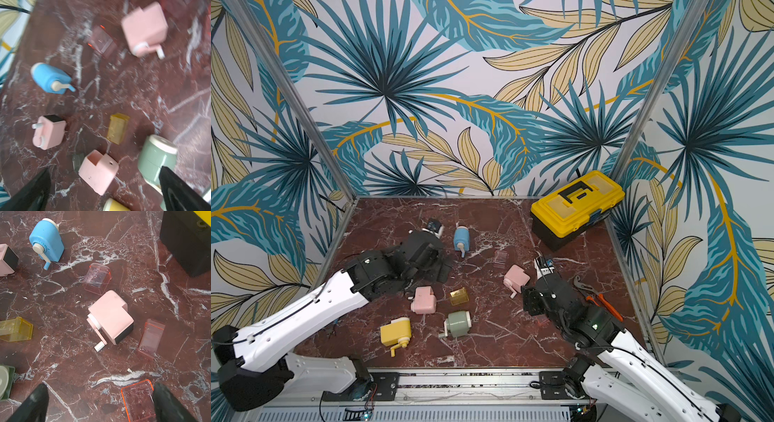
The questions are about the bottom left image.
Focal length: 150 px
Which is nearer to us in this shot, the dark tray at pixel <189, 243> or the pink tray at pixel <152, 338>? The pink tray
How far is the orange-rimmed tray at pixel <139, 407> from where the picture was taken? 25.9 cm
